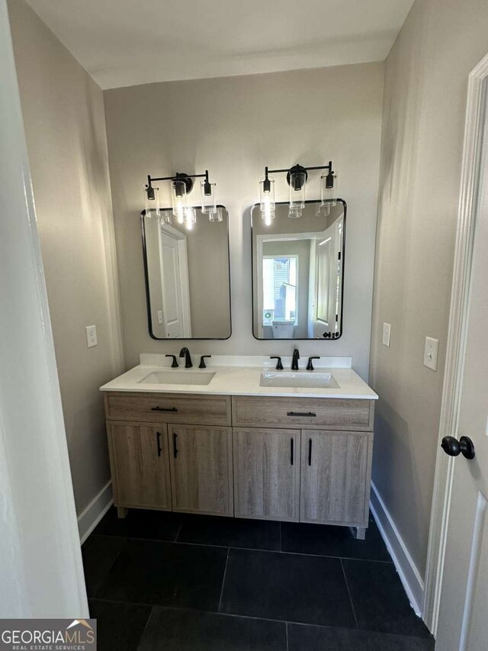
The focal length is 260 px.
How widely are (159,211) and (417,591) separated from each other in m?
2.56

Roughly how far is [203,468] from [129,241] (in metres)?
1.64

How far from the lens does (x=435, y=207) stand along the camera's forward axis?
1141mm

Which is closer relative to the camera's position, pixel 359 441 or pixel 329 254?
pixel 359 441

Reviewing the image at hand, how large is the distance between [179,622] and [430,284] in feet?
6.21

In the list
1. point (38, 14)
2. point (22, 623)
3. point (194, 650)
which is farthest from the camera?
point (38, 14)

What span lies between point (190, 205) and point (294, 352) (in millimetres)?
1275

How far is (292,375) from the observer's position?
5.92 feet

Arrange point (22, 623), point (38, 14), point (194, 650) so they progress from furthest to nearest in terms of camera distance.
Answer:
point (38, 14), point (194, 650), point (22, 623)

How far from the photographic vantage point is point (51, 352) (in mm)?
434

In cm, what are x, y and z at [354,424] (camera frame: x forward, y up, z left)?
(144, -54, -60)

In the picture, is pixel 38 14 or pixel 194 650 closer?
pixel 194 650

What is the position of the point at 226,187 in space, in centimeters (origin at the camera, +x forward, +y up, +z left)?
(183, 96, 12)

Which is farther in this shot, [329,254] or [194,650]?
[329,254]

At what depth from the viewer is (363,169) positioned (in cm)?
172

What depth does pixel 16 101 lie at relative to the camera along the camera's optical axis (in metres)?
0.38

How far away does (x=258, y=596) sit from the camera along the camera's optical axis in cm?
128

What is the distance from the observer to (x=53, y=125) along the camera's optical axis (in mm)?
1441

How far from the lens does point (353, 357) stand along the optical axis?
189 centimetres

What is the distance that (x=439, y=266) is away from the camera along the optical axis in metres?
1.10

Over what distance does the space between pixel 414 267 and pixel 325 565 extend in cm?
164

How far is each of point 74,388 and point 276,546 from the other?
1.51 metres

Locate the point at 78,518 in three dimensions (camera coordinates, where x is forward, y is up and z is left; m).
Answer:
(1.58, -1.16, 0.99)
